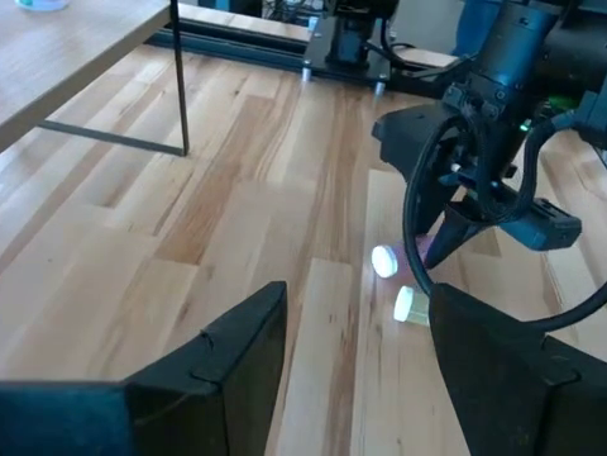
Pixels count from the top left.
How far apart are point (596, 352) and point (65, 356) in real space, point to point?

38.5 centimetres

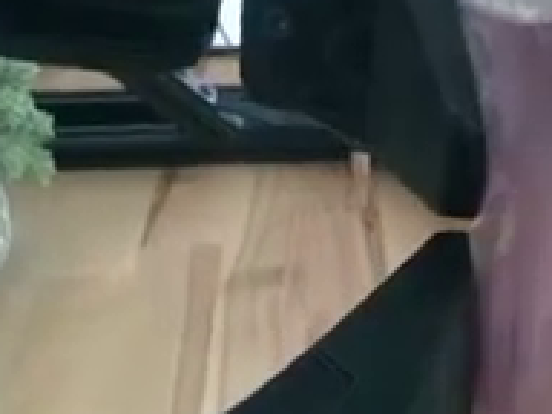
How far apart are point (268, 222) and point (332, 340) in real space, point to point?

47.2 centimetres

